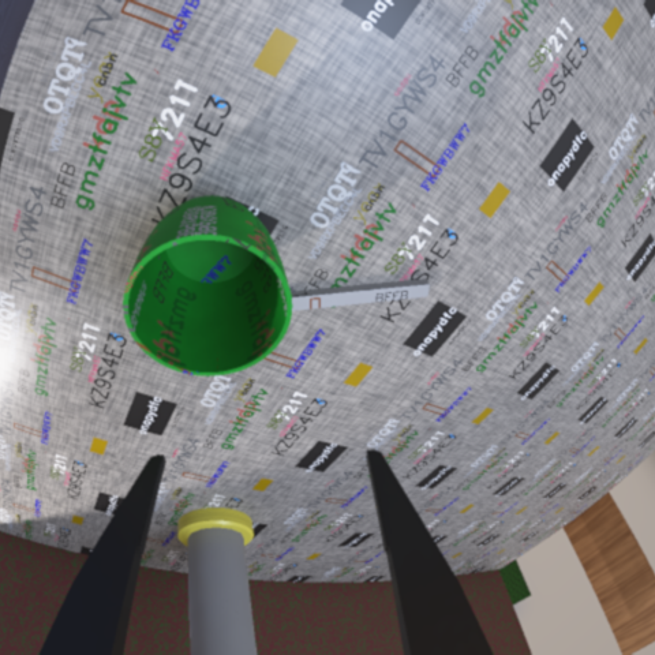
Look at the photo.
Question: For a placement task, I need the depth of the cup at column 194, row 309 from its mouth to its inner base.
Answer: ~7.2 cm

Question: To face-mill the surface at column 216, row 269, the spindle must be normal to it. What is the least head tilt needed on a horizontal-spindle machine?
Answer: ~90 deg

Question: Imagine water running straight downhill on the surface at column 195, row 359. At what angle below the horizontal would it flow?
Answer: ~90 deg

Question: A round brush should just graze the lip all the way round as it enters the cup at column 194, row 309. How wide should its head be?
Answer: ~7.1 cm

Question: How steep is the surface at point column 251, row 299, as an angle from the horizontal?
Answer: ~82 deg

